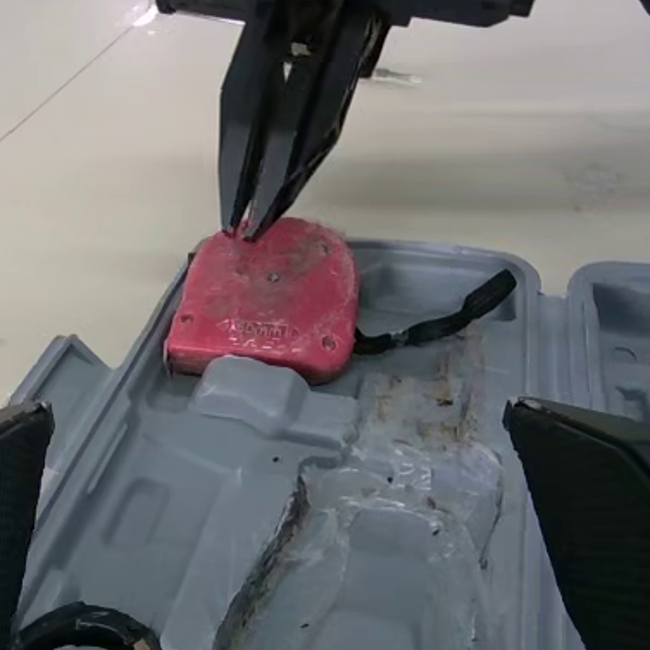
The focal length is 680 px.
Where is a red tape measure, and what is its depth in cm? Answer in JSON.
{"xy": [262, 304], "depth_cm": 22.8}
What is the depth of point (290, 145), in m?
0.202
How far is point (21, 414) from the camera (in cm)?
9.3
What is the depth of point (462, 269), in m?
0.234
